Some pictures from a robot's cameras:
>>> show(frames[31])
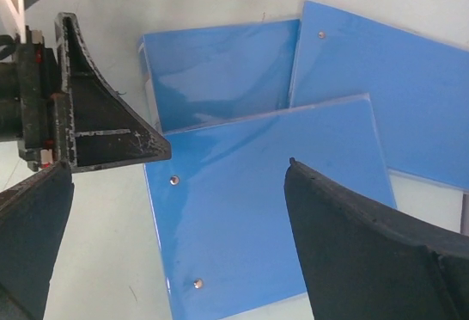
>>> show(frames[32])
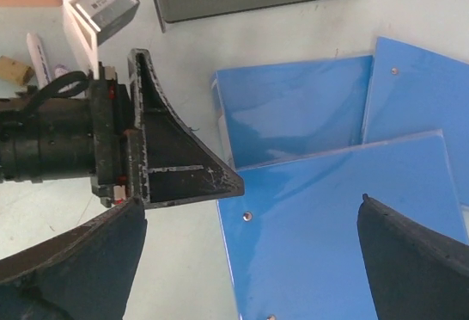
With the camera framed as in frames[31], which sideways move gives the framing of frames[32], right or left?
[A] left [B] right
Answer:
[A]
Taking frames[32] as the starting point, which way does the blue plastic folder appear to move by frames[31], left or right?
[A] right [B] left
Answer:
[B]
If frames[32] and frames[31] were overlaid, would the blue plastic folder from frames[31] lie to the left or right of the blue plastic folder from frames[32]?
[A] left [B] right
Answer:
[A]
